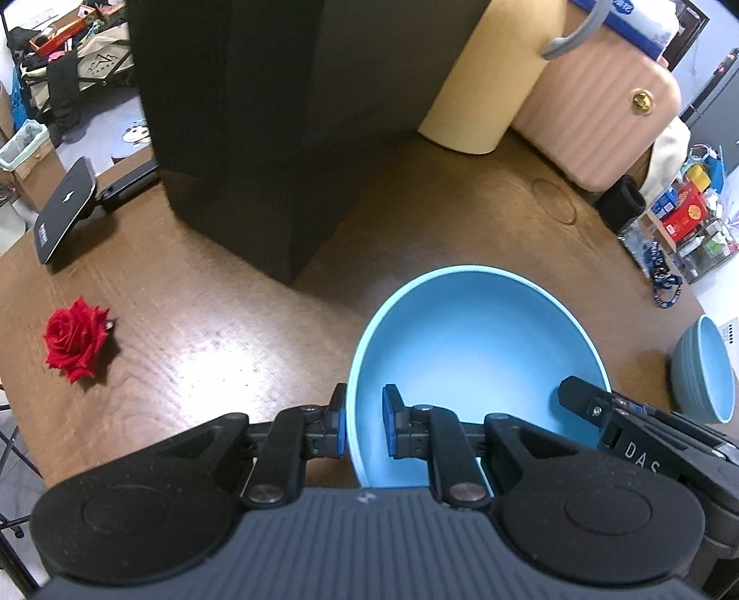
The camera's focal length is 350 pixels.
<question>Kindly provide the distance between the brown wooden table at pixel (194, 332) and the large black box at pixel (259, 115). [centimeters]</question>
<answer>16.3 centimetres</answer>
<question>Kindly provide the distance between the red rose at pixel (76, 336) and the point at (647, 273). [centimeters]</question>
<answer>66.0 centimetres</answer>
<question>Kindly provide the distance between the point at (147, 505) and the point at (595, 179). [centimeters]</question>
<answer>54.7 centimetres</answer>
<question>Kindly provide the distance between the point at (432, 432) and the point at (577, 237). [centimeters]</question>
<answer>40.7 centimetres</answer>
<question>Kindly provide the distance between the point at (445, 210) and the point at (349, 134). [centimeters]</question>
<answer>18.1 centimetres</answer>
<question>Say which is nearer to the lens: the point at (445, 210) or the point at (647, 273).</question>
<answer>the point at (445, 210)</answer>
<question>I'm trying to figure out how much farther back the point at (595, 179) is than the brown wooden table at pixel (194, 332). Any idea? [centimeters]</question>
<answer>16.2 centimetres</answer>
